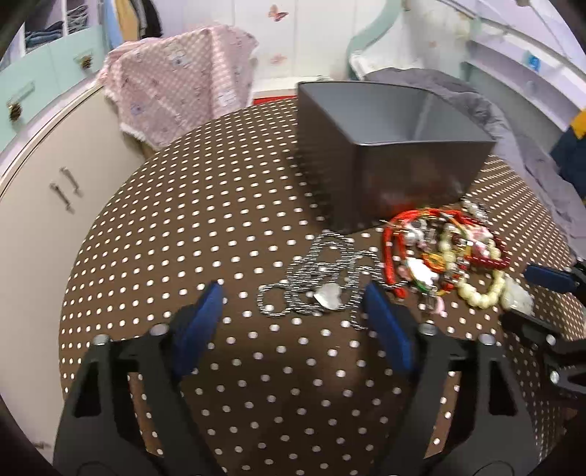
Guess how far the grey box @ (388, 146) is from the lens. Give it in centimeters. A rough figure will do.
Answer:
9 cm from the camera.
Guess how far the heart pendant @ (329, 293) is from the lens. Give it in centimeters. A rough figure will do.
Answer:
12 cm from the camera.
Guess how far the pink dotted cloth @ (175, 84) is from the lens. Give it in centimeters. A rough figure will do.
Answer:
64 cm from the camera.
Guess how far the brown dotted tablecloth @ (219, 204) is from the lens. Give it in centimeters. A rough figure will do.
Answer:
16 cm from the camera.
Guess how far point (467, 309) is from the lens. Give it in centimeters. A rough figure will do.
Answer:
11 cm from the camera.
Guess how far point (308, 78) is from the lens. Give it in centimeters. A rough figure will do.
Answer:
127 cm from the camera.
